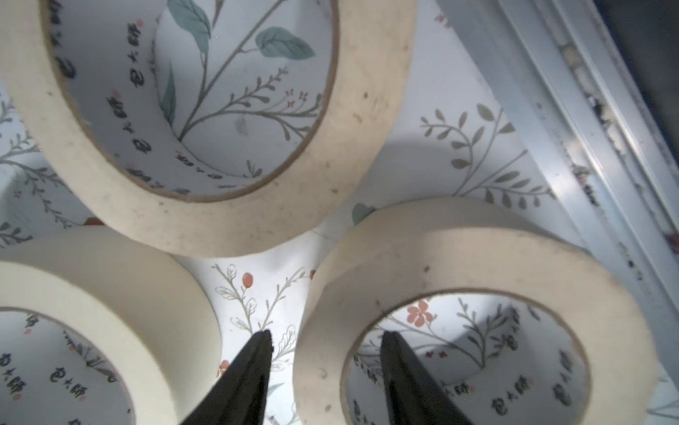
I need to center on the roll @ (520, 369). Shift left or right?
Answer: Right for the roll @ (520, 369).
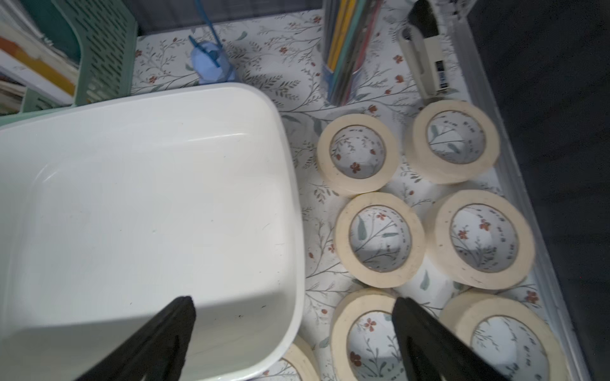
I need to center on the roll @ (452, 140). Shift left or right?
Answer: Right for the roll @ (452, 140).
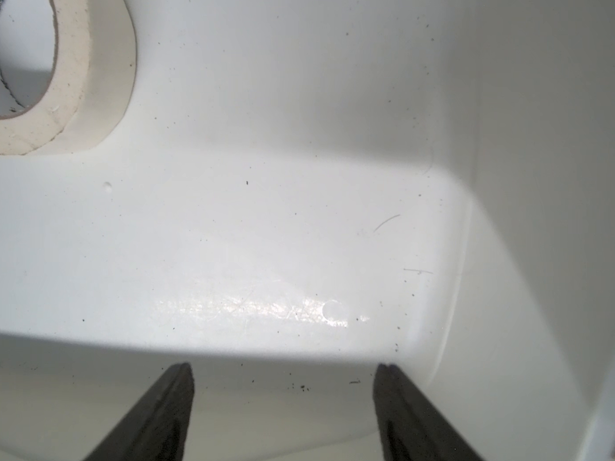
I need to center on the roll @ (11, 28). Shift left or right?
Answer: Left for the roll @ (11, 28).
